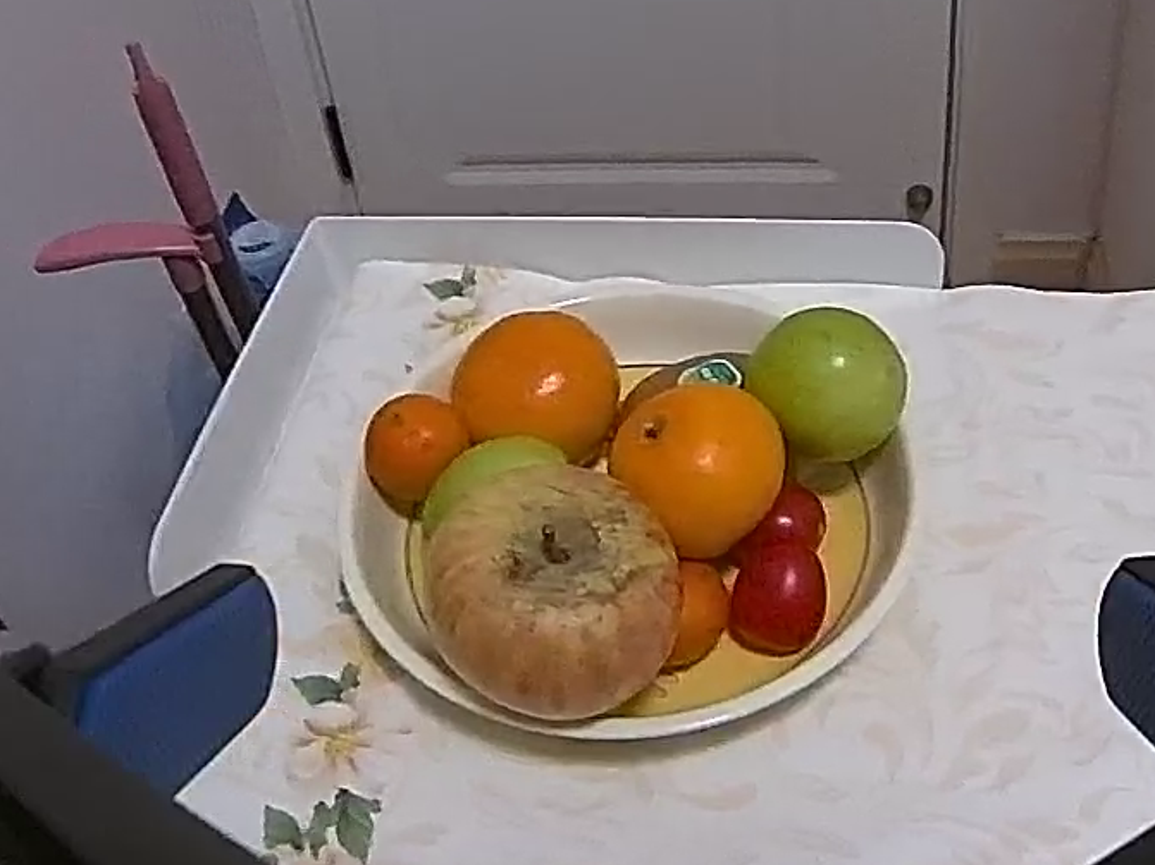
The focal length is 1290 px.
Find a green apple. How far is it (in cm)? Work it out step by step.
Pixel: (830, 370)
Opposite edges: (786, 319), (878, 444)
Size in pixels = √((878 − 786)² + (444 − 319)²) = 155 px
Physical size ≈ 5.1 cm
Depth = focal length × physical size ÷ size in pixels = 1290 × 5.1 ÷ 155 = 42.4 cm
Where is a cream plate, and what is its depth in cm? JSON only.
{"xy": [648, 324], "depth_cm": 50.3}
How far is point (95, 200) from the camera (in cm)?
114.2
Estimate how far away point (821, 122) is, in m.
1.51
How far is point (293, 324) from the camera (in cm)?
51.5
